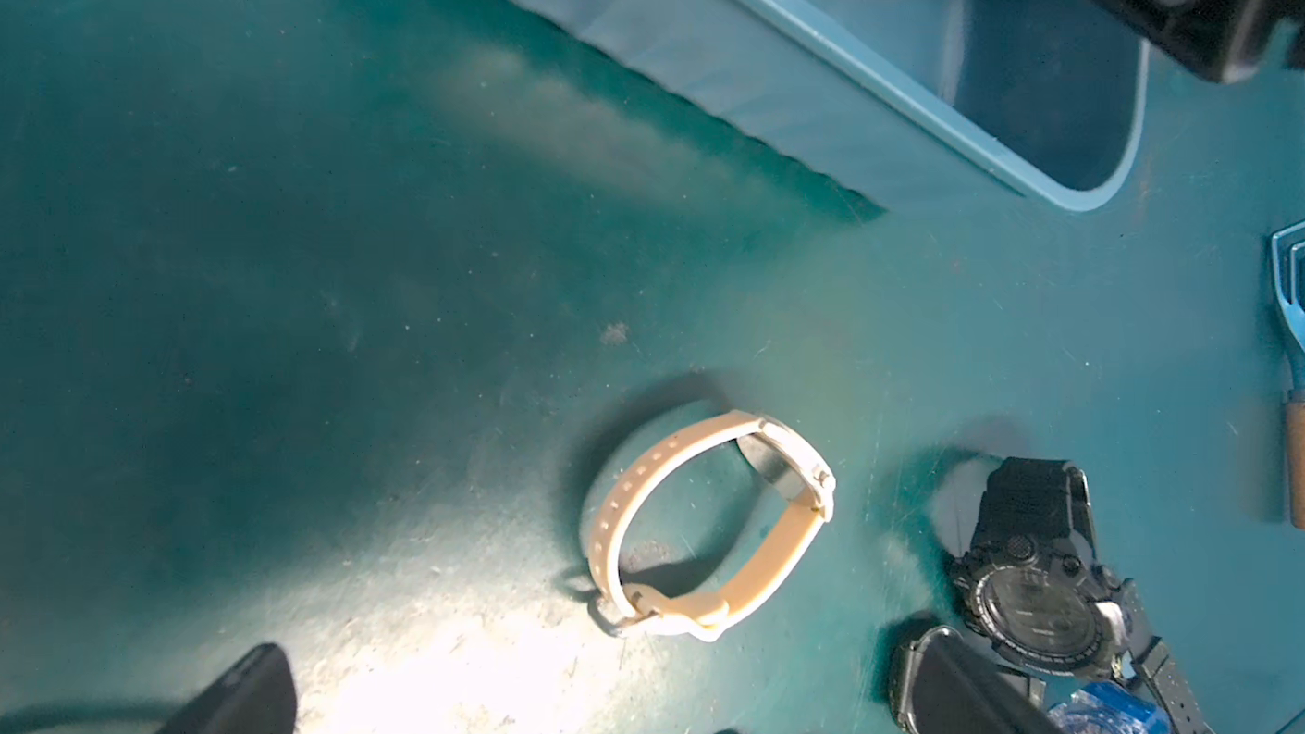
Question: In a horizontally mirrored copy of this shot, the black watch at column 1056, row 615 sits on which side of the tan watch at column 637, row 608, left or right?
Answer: left

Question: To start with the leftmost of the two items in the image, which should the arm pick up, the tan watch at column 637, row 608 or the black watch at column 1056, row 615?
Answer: the tan watch

